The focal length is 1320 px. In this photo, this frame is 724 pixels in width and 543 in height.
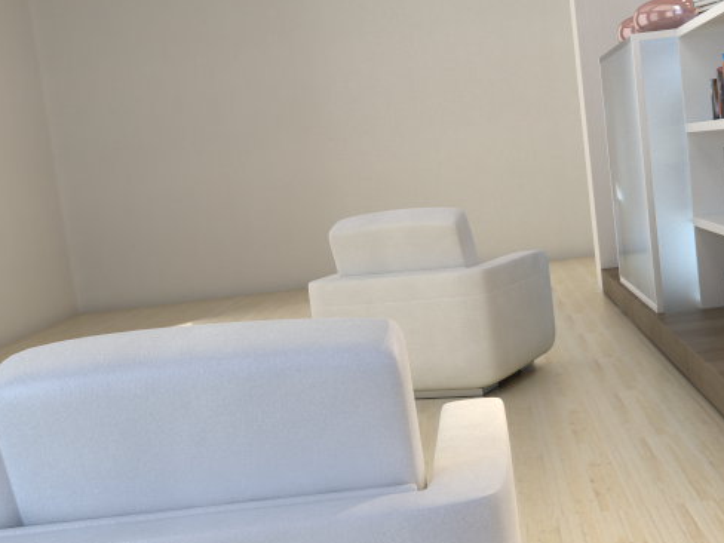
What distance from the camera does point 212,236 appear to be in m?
12.5

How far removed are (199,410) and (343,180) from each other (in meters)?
10.4

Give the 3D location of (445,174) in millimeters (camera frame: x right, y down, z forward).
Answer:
(781, -896, 12239)

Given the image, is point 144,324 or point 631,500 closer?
point 631,500

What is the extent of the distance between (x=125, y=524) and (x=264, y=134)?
411 inches

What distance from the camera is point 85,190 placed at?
41.1 feet

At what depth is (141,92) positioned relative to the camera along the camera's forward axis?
488 inches

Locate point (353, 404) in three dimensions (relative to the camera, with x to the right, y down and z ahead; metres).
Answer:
(-0.01, 0.20, 2.01)

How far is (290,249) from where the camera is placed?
12426 mm

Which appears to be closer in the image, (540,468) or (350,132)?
(540,468)

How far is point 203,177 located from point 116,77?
1190mm

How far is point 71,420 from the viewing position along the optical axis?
204 cm

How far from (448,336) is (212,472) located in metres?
3.73

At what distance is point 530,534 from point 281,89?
9.06 meters

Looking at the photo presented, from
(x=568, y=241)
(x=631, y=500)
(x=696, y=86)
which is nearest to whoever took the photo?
(x=631, y=500)

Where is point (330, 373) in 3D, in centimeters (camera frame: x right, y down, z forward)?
(-5, 15, 199)

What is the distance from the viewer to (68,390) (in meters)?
2.02

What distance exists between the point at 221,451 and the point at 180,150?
10.6 m

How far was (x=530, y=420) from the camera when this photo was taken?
5.18 metres

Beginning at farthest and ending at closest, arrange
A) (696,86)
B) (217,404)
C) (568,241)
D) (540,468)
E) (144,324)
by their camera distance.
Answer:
1. (568,241)
2. (144,324)
3. (696,86)
4. (540,468)
5. (217,404)

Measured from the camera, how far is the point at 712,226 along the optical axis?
599 cm

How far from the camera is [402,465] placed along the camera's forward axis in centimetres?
204

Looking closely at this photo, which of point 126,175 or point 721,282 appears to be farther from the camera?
point 126,175
